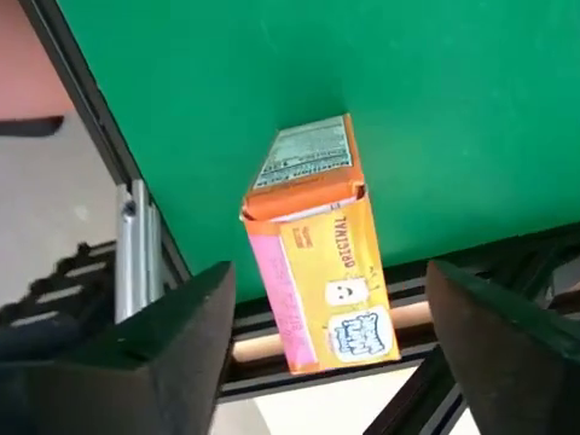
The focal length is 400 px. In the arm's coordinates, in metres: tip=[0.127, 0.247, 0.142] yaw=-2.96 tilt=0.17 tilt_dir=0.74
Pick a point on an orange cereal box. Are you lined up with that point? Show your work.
Orange cereal box: at (318, 272)
Going straight down, the gripper lands at: (345, 254)
Error right in the picture ≈ -0.008 m
Error up in the picture ≈ -0.007 m
Picture right, in the arm's axes = (cos(yaw), sin(yaw)) = (cos(-2.96), sin(-2.96)) = (-0.984, -0.181)
Picture up, in the arm's axes = (-sin(yaw), cos(yaw)) = (0.181, -0.984)
Move = error right · picture right + error up · picture up = -0.008 · (-0.984, -0.181) + (-0.007) · (0.181, -0.984) = (0.007, 0.008) m
New position = tip + move = (0.127, 0.247) + (0.007, 0.008) = (0.134, 0.255) m
Length of the move = √(0.007² + 0.008²) = 0.011 m
Lined up (within 0.02 m)? 0.011 < 0.02, so yes
